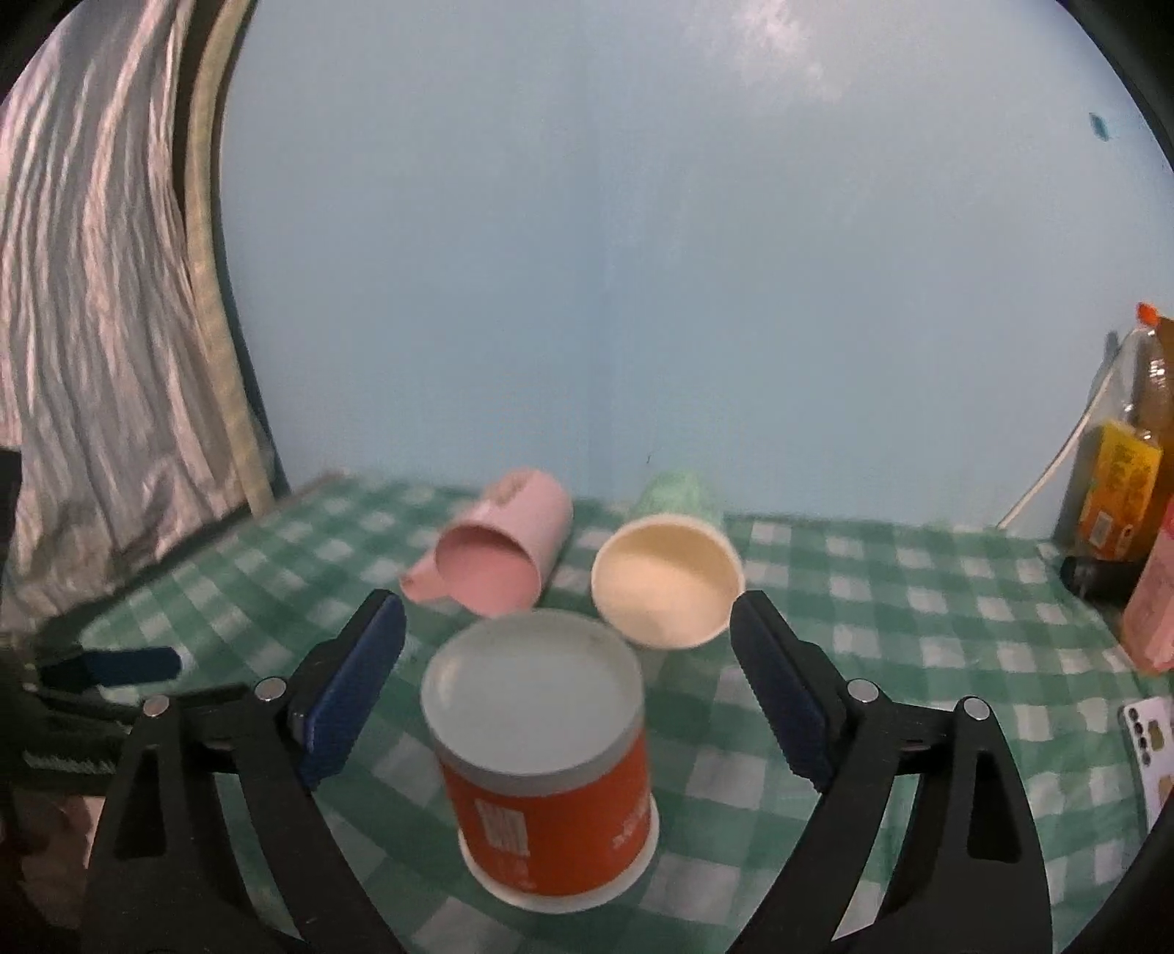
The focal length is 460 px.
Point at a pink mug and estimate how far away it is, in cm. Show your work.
Position in the image: (495, 555)
Edge pixels: (457, 602), (561, 487)
Apparent size = √((561 - 457)² + (602 - 487)²) = 155 px
Real size ≈ 11.0 cm
Distance from the camera = focal length × real size / apparent size = 460 × 11.0 / 155 = 32.6 cm
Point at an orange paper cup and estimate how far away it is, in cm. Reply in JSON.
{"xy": [532, 704], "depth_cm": 10.3}
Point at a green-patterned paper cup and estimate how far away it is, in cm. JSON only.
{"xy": [666, 577], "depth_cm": 29.4}
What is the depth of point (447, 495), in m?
0.458
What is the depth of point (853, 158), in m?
0.236
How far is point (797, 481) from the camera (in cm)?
36.3
